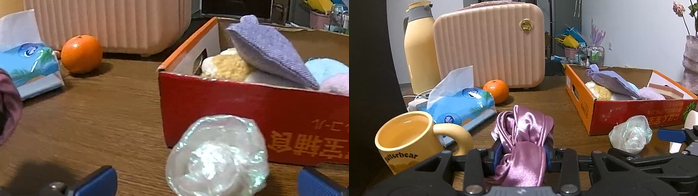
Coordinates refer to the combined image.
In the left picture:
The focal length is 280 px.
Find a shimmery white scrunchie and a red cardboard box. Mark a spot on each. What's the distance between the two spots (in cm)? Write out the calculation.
Shimmery white scrunchie: pixel (217, 164), depth ≈ 15.3 cm
Red cardboard box: pixel (327, 129), depth ≈ 19.6 cm
Offset across the image ≈ 8.6 cm
Depth offset = 19.6 - 15.3 = 4.3 cm
Straight-line distance = √(offset across the image² + depth offset²) = √(8.6² + 4.3²) = 9.6 cm
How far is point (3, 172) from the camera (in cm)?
19.3
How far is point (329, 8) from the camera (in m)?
2.21
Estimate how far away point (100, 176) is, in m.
0.11
